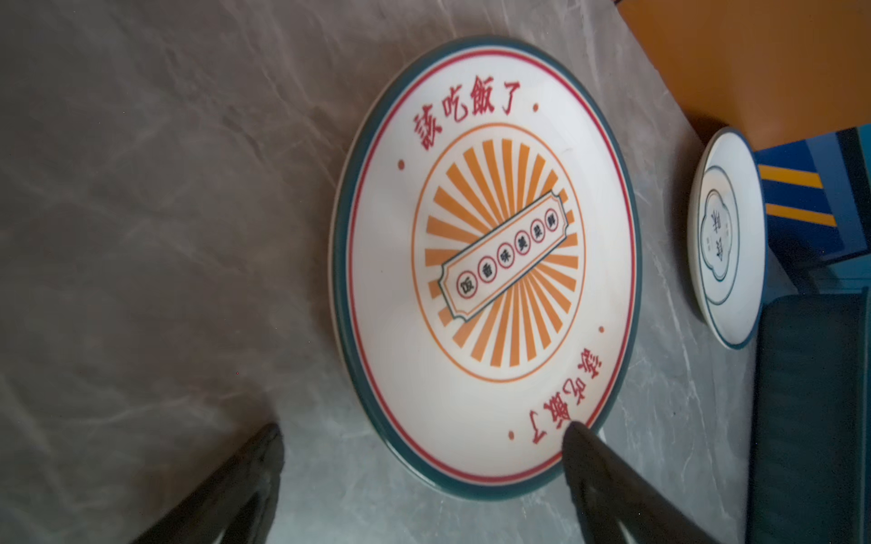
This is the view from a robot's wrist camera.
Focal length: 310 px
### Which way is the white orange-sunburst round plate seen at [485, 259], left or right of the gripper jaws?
right

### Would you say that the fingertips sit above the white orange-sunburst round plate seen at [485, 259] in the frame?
no

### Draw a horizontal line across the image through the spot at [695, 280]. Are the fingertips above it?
no

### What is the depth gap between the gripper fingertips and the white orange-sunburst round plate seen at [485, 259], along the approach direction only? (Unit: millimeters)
approximately 62 mm

